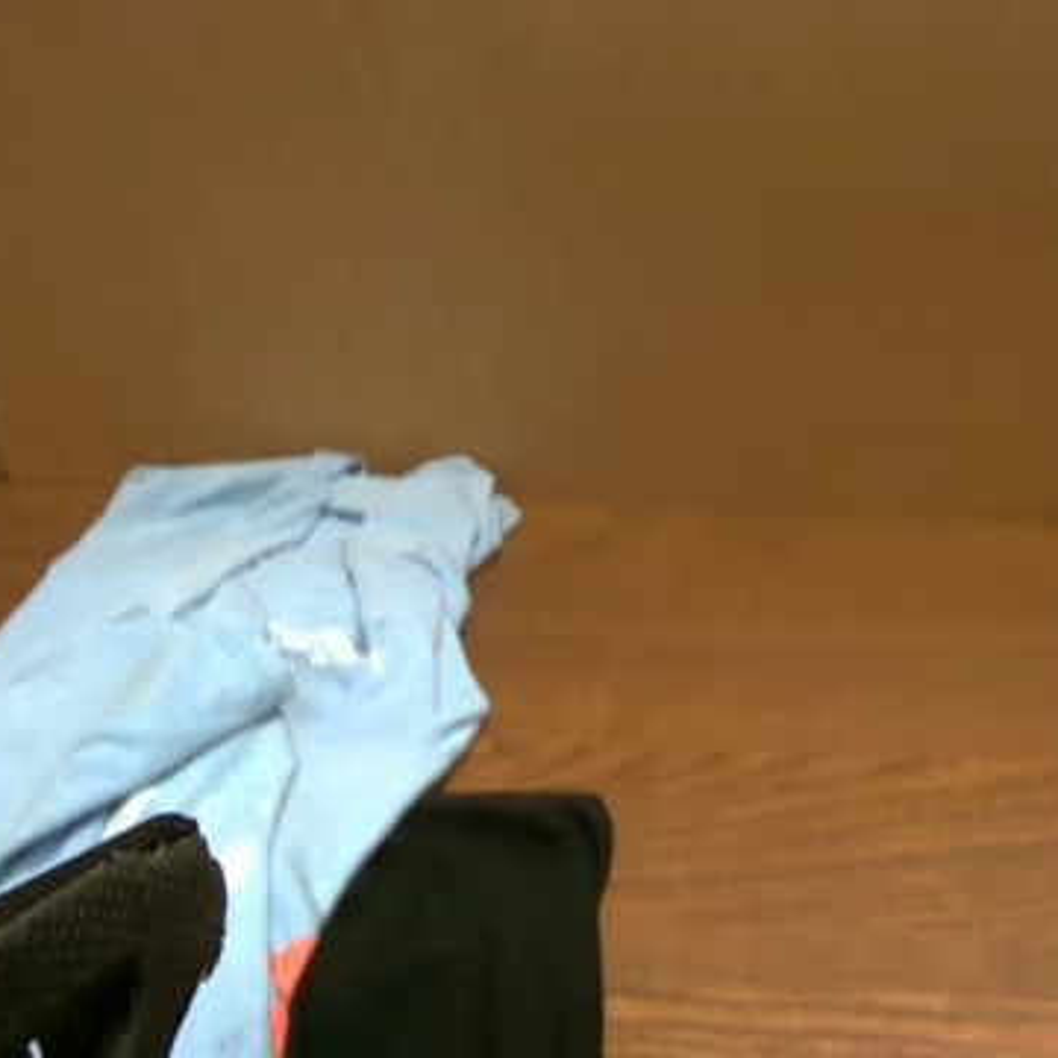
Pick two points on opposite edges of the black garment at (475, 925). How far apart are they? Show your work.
Physical size ≈ 8.5 cm
Edges: (324, 925), (598, 925)
Apparent size = 598 - 324 = 274 px
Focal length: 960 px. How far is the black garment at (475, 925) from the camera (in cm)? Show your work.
Distance = focal length * physical size / apparent size = 960 * 8.5 / 274 = 29.8 cm
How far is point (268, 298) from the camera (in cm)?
57.5
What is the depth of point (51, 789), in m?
0.30
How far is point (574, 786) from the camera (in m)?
0.39
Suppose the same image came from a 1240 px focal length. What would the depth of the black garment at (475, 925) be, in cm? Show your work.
Distance = focal length * physical size / apparent size = 1240 * 8.5 / 274 = 38.5 cm
